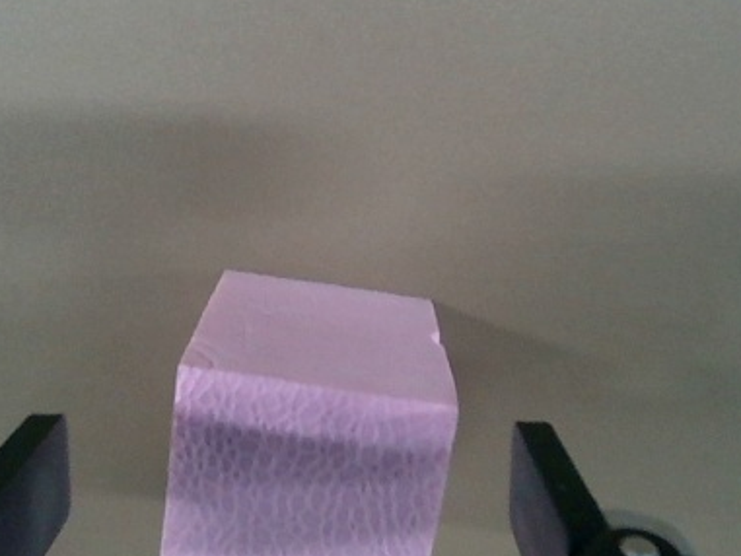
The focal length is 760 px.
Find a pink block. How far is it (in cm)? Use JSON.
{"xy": [317, 403], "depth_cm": 15.1}
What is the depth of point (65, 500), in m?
0.149
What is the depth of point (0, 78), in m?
0.202
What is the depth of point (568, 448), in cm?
22.0
